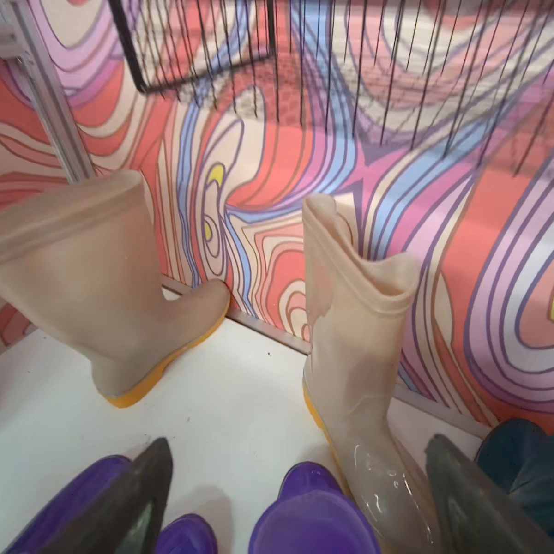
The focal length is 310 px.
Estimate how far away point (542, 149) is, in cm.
26.2
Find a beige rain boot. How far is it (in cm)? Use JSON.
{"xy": [63, 252], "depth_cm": 29.6}
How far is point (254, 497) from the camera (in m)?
0.358
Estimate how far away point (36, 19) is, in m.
0.441
